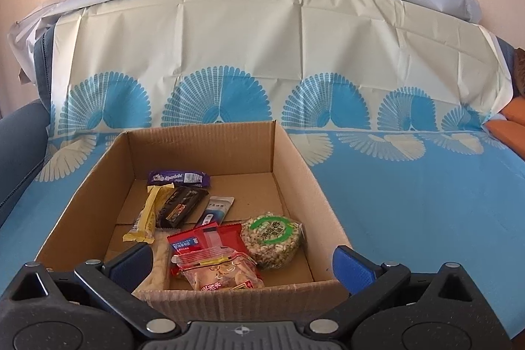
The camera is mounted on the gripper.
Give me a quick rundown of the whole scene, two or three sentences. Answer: An open cardboard box holding a handful of packaged snacks sits on what looks like a sofa covered with a blue and cream patterned cloth. The snacks include several wrapped bars, a red packet and a round pack with a green label. Black gripper parts with blue pads show along the bottom edge.
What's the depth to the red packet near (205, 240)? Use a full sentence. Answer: The distance between the lens and the red packet near (205, 240) is 30.5 centimetres.
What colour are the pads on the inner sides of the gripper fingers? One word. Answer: Blue
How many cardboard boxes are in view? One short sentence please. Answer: There is one cardboard box.
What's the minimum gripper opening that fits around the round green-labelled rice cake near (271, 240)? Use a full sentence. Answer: The estimated width of the round green-labelled rice cake near (271, 240) is 6.9 centimetres.
